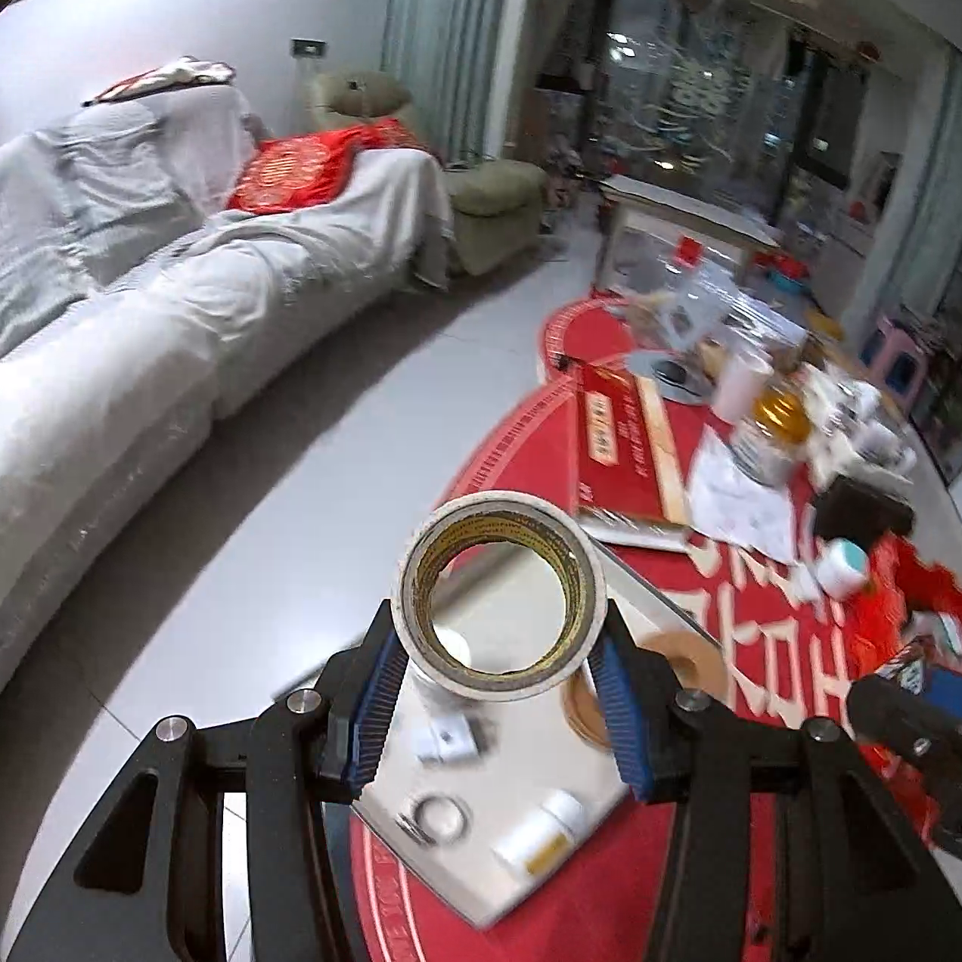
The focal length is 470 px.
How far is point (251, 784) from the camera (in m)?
0.051
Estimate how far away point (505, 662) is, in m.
0.342
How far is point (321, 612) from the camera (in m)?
0.794
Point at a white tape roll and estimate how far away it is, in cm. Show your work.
Location: (493, 516)
Endpoints: (453, 692), (547, 502)
Size in pixels = √((547 - 453)² + (692 - 502)²) = 212 px
Physical size ≈ 4.6 cm
Distance = focal length × physical size / size in pixels = 470 × 4.6 / 212 = 10.2 cm
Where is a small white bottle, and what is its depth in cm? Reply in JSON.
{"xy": [535, 847], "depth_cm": 22.3}
